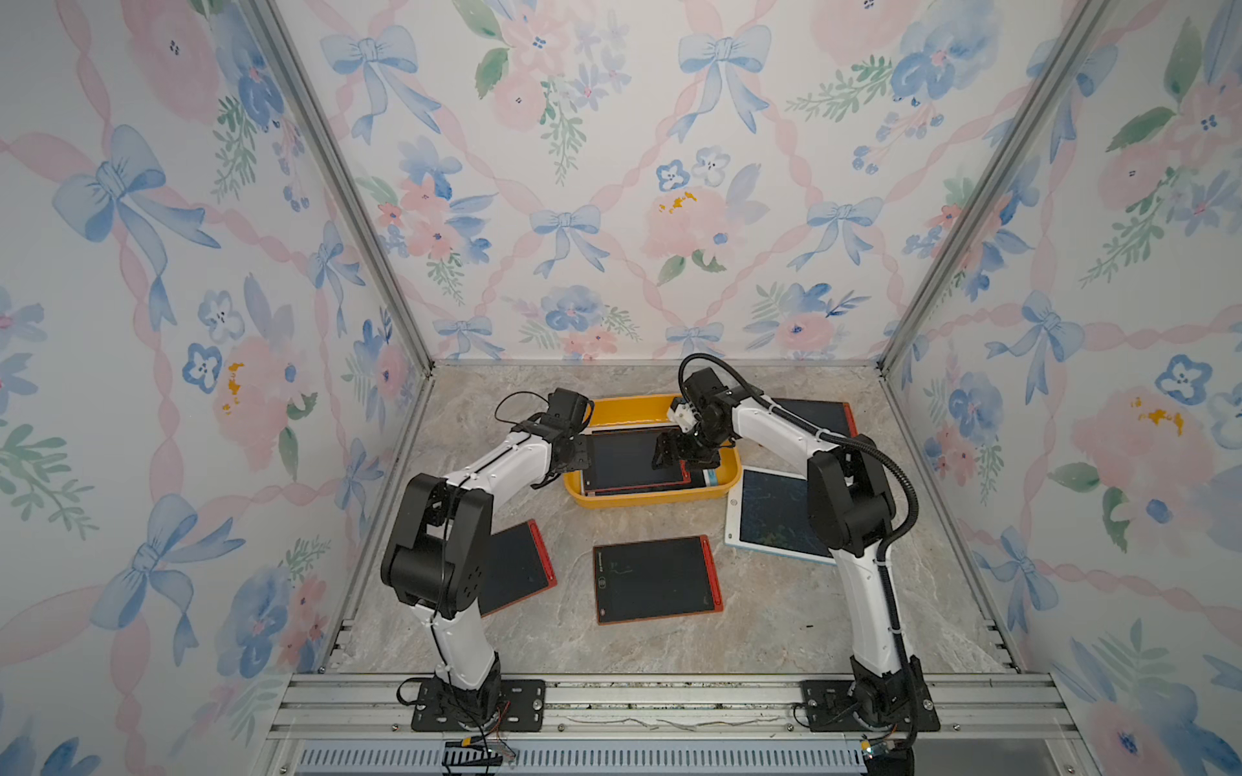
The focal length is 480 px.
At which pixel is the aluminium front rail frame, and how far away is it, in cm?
(593, 727), 74.4 cm
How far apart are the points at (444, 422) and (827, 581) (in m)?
0.871
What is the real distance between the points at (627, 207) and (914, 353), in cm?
77.4
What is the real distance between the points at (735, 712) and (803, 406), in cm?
67.5
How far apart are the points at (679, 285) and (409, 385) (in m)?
0.712
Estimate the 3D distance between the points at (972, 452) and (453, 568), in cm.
99.0
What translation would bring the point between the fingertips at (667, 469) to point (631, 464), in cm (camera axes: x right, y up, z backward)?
-7.3, 0.7, -3.4
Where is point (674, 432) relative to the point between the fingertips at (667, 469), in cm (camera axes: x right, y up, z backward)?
0.7, 7.9, 7.7
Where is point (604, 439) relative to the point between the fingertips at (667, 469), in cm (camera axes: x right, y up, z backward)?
-13.4, 5.8, -8.5
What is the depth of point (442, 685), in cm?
64.5
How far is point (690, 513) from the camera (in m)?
0.967
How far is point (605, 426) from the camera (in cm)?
110.8
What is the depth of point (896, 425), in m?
1.120
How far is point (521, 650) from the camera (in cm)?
81.1
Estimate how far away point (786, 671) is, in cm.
79.5
